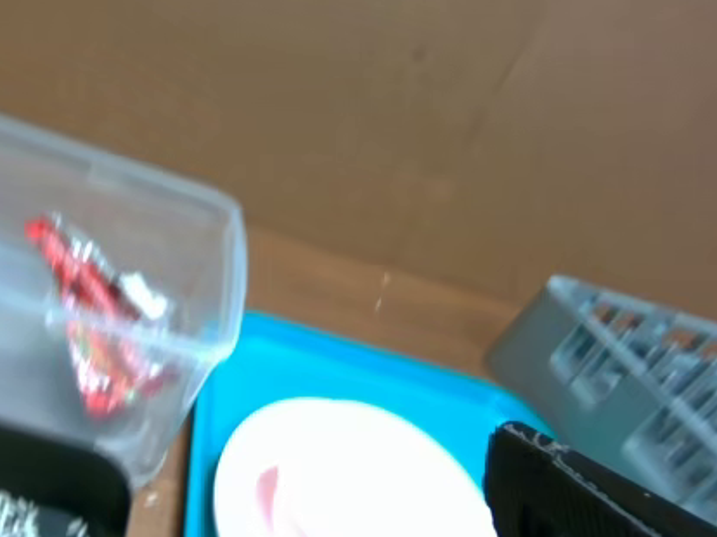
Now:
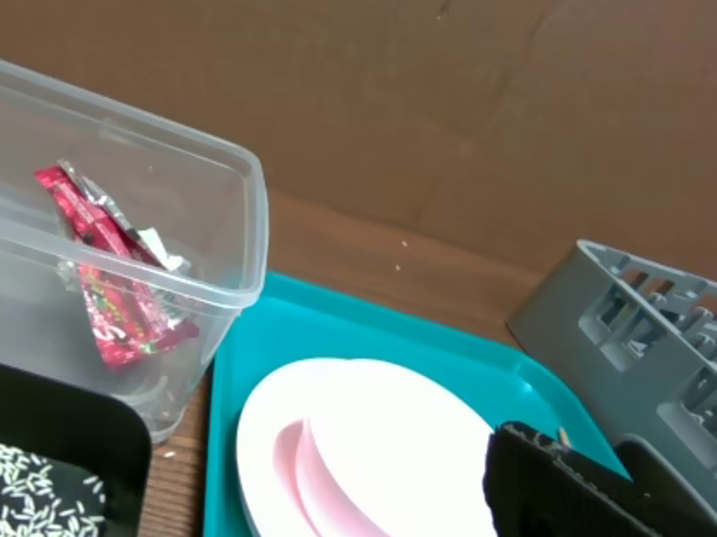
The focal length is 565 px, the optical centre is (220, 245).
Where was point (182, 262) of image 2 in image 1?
[166, 305]
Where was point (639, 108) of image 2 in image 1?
[605, 149]
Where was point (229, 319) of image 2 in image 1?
[208, 367]
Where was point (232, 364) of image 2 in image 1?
[213, 408]
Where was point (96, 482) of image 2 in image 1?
[79, 527]
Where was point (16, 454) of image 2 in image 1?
[3, 501]
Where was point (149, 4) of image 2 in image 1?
[136, 54]
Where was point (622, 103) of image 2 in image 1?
[588, 144]
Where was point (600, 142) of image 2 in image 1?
[569, 182]
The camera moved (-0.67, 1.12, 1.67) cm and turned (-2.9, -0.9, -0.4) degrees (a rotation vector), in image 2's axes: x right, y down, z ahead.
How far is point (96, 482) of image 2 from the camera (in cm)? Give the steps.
Match in image 1: (79, 527)
Lens distortion: small
Without the rotation = (79, 527) rotated by (2.9, 0.9, 0.4) degrees = (90, 490)
Parallax in y = 490 - 482 = 8 px, too small to triangulate
Depth ~ 26.1 cm
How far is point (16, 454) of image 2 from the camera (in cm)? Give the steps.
Match in image 1: (3, 501)
Lens distortion: small
Without the rotation = (3, 501) rotated by (2.9, 0.9, 0.4) degrees = (16, 464)
Parallax in y = 464 - 454 = 10 px
Pixels from centre = 464 - 245 = 219 px
Depth = (focal length * move down - pixels from centre * move ahead) / parallax = (565 * 1.12 - 219 * 1.67) / 10 = (632.8 - 365.73) / 10 = 267.07 / 10 = 26.7 cm
